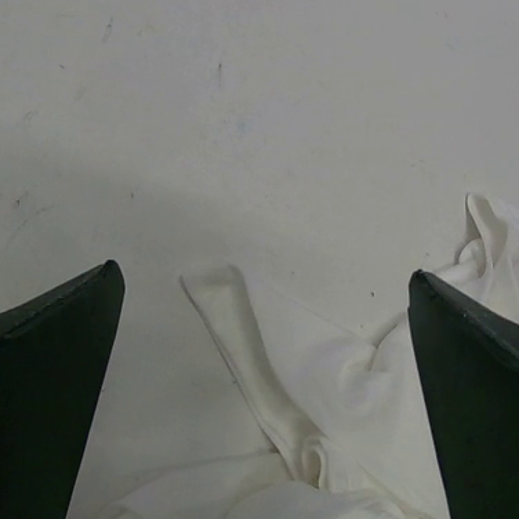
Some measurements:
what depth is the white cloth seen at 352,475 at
29.1 cm.
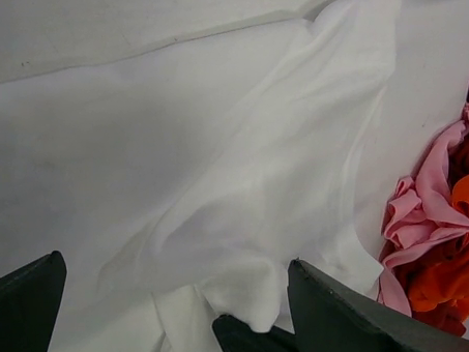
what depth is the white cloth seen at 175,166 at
20.2 cm.
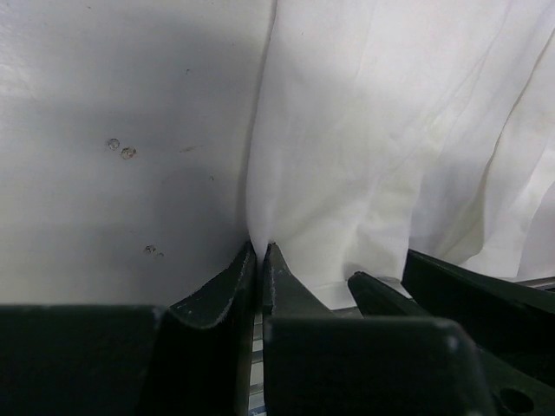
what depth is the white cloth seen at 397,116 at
14.7 cm.
